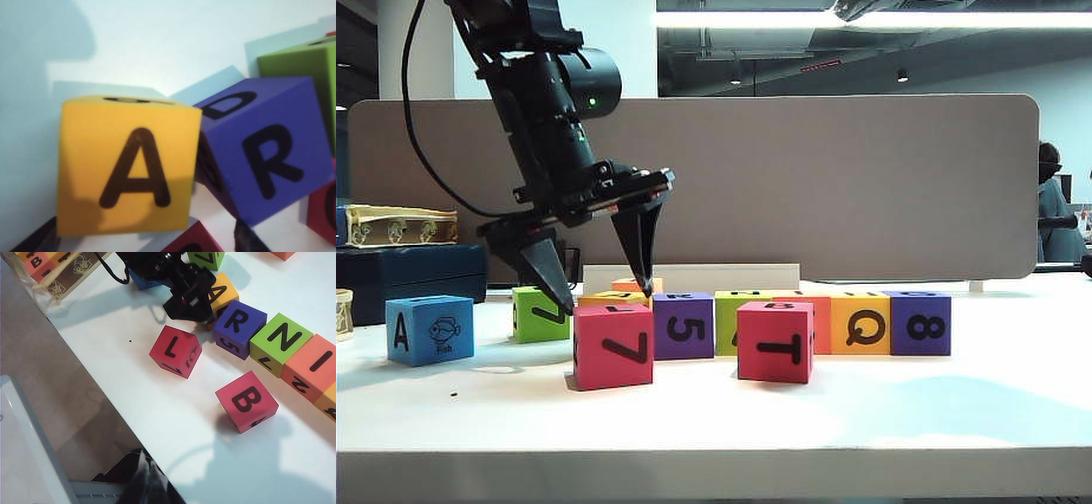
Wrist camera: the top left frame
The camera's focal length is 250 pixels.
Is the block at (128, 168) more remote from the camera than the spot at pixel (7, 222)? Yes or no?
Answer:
no
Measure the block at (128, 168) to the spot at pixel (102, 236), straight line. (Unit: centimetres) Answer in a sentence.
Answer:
The Euclidean distance from the block at (128, 168) to the spot at pixel (102, 236) measures 7.9 cm.
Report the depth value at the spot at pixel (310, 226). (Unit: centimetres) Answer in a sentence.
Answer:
The estimated depth of the spot at pixel (310, 226) from the camera is 17.5 cm.
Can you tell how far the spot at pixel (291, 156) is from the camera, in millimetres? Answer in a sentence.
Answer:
The spot at pixel (291, 156) lies at roughly 106 mm from the camera.
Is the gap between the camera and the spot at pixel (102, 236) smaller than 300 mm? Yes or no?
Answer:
yes
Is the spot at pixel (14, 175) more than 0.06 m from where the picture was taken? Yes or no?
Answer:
yes
